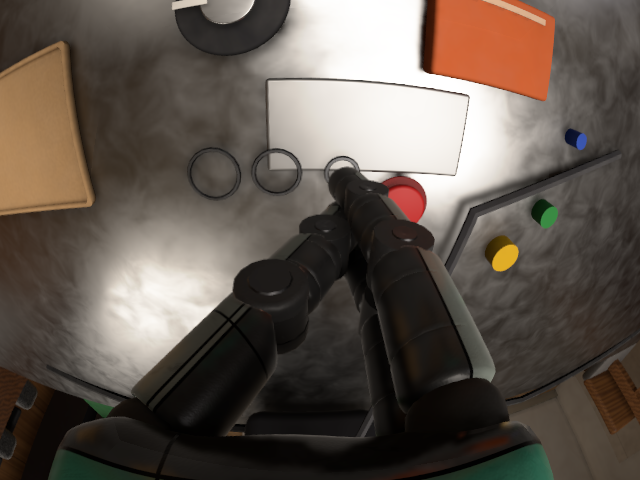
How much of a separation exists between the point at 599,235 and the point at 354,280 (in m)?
0.61

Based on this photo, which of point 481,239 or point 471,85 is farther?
point 481,239

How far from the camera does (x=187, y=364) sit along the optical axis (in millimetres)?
52

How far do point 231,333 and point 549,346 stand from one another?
86.8 cm

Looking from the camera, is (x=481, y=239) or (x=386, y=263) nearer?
(x=386, y=263)

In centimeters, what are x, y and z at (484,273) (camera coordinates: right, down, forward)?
(26.2, 5.3, 42.0)

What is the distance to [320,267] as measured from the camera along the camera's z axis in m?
0.09

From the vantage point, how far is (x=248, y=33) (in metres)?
0.21

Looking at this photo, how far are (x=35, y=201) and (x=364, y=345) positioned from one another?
19.64 inches

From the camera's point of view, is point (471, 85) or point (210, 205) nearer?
point (471, 85)

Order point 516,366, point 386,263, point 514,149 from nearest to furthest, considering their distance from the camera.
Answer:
point 386,263
point 514,149
point 516,366

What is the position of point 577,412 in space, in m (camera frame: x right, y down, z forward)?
(3.445, 2.308, 2.398)

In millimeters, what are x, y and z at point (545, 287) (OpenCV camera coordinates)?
(440, 93, 456)

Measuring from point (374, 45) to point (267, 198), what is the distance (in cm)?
20.5

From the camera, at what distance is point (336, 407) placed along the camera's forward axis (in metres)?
0.63

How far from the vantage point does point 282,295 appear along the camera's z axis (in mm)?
72

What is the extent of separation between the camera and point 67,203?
0.988 feet

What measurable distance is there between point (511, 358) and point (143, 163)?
0.84m

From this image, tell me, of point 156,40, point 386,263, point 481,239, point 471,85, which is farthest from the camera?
point 481,239

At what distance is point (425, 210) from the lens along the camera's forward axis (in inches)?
13.93

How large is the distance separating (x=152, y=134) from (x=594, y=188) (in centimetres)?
65.5

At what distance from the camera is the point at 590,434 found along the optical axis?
2040 millimetres

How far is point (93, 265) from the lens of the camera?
1.227 feet
